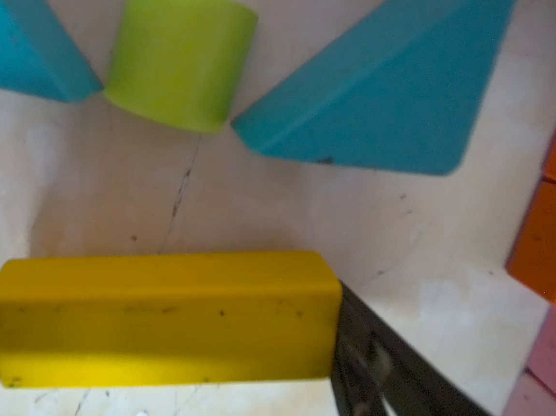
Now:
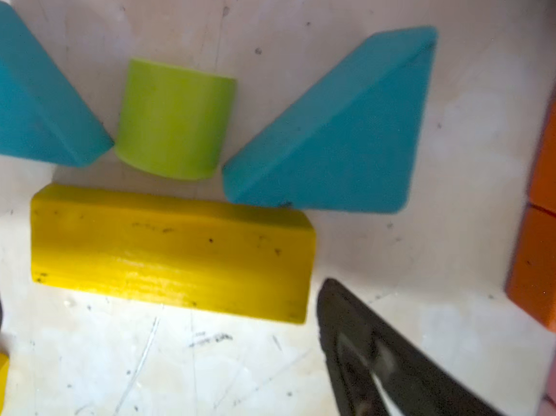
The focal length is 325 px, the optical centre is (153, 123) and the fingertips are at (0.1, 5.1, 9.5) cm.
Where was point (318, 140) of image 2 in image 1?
[367, 85]
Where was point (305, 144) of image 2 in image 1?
[351, 88]
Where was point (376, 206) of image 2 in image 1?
[427, 166]
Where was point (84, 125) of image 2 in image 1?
[69, 55]
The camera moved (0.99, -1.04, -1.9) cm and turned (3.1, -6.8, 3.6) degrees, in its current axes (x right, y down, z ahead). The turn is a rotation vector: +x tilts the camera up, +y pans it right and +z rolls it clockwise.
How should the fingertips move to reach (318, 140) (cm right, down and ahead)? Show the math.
Match in image 1: (367, 85)
Lens distortion: small
With the camera's turn undone = (367, 85) rotated by (-3.1, 6.8, -3.6) degrees = (423, 84)
Disparity in x = 423 - 318 = 105 px
Pixels from centre = 423 - 153 = 270 px
Depth = (focal length * move right - pixels from centre * move ahead) / disparity = (325 * 0.99 - 270 * (-1.9)) / 105 = (321.75 - (-513)) / 105 = 834.75 / 105 = 8.0 cm
Right of the camera = (x - centre x) * depth / focal length = (318 - 153) * 8.0 / 325 = 4.1 cm
Down from the camera = (y - centre y) * depth / focal length = (140 - 123) * 8.0 / 325 = 0.4 cm
Offset = (right, down, depth) - fingertips = (4.1, 0.4, 8.0) - (0.1, 5.1, 9.5) = (4.0, -4.7, -1.5) cm
Between the fingers? no
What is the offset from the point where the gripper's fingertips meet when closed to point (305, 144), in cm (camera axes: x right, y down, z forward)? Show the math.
Match in image 1: (351, 88)
Lens distortion: small
With the camera's turn undone = (351, 88) rotated by (-3.1, 6.8, -3.6) degrees = (405, 89)
Disparity in x = 405 - 305 = 100 px
Pixels from centre = 405 - 153 = 252 px
Depth = (focal length * move right - pixels from centre * move ahead) / disparity = (325 * 0.99 - 252 * (-1.9)) / 100 = (321.75 - (-478.8)) / 100 = 800.55 / 100 = 8.0 cm
Right of the camera = (x - centre x) * depth / focal length = (305 - 153) * 8.0 / 325 = 3.7 cm
Down from the camera = (y - centre y) * depth / focal length = (144 - 123) * 8.0 / 325 = 0.5 cm
Offset = (right, down, depth) - fingertips = (3.7, 0.5, 8.0) - (0.1, 5.1, 9.5) = (3.6, -4.6, -1.5) cm
Between the fingers? no
